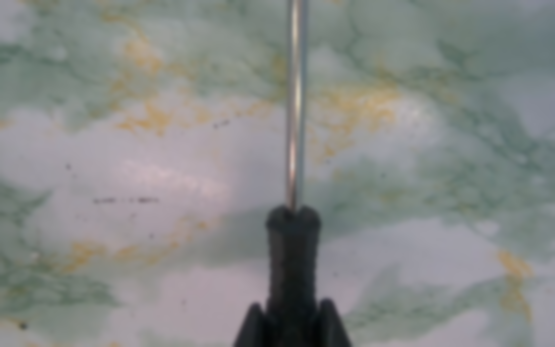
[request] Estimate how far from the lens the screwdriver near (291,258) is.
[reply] 7.5 cm
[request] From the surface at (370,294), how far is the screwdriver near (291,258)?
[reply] 7.5 cm
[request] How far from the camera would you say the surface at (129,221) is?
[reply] 12.0 cm
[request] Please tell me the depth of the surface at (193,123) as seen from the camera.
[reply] 10.7 cm
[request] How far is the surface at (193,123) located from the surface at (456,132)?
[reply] 10.4 cm
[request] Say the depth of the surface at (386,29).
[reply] 9.7 cm
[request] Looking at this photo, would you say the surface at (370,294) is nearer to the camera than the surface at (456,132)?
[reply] no
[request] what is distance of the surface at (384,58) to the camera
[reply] 10.0 cm
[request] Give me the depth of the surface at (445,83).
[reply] 10.2 cm
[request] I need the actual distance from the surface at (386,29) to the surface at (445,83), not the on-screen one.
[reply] 3.0 cm
